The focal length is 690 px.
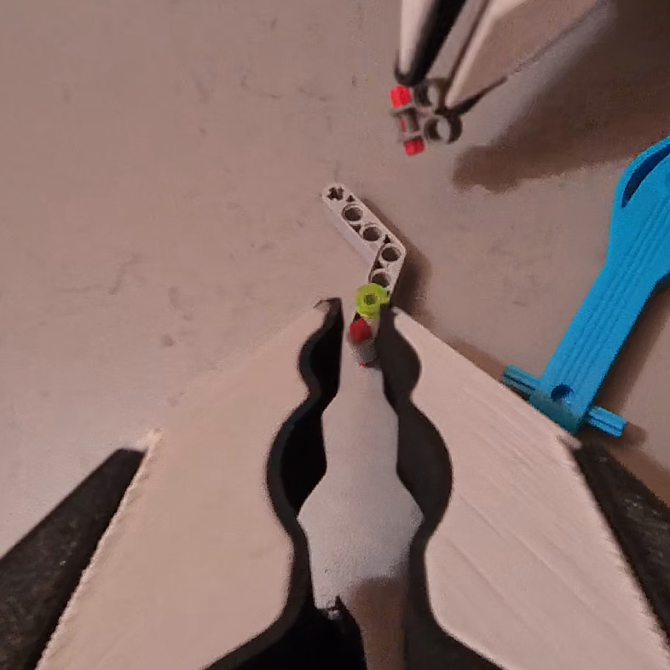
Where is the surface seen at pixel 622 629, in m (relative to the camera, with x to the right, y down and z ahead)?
(0.030, 0.031, 0.067)

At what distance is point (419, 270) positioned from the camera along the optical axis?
0.576 ft

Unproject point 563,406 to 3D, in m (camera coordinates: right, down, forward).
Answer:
(0.048, 0.016, 0.141)

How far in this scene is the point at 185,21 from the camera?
23.8 centimetres

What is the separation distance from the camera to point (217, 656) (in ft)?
0.218

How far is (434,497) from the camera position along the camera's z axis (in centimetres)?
10.1

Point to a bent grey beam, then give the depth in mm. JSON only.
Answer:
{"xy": [365, 229], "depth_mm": 176}

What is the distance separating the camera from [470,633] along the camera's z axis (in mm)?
67

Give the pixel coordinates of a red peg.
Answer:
(360, 335)

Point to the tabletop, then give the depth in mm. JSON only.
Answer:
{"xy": [85, 136], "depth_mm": 231}

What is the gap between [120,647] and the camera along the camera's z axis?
6.8 cm

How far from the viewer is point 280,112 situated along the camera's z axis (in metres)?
0.210

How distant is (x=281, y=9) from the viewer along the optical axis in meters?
0.227
